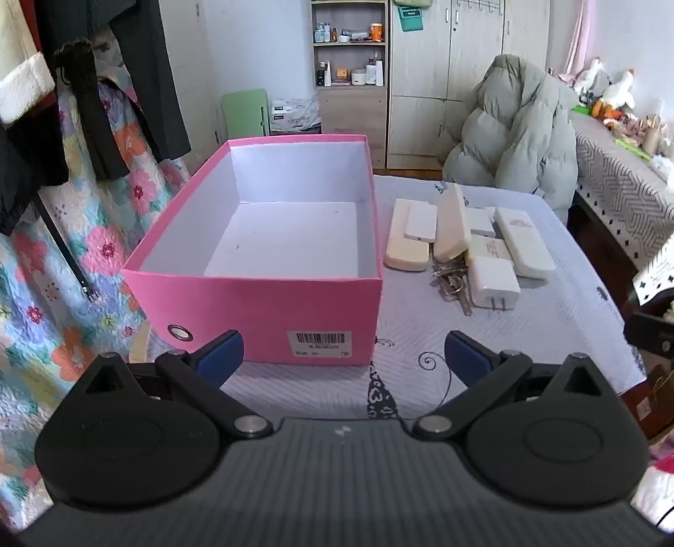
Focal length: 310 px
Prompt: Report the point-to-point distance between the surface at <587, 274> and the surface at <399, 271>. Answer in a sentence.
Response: In the real scene, the surface at <587, 274> and the surface at <399, 271> are separated by 283 mm, point to point.

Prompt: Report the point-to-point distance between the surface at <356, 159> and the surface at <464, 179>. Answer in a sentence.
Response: In the real scene, the surface at <356, 159> and the surface at <464, 179> are separated by 811 mm, point to point.

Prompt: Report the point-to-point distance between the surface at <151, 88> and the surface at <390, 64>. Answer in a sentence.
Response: In the real scene, the surface at <151, 88> and the surface at <390, 64> are separated by 1492 mm, point to point.

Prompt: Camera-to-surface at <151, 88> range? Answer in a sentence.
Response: The surface at <151, 88> is at a depth of 720 mm.

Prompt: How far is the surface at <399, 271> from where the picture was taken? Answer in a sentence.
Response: The surface at <399, 271> lies at roughly 366 mm from the camera.

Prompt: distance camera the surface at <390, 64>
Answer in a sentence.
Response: In this image, the depth of the surface at <390, 64> is roughly 1688 mm.

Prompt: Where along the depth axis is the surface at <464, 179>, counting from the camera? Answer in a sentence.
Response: Relative to the camera, the surface at <464, 179> sits at a depth of 1098 mm.

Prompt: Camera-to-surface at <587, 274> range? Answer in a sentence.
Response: The surface at <587, 274> sits 347 mm from the camera.

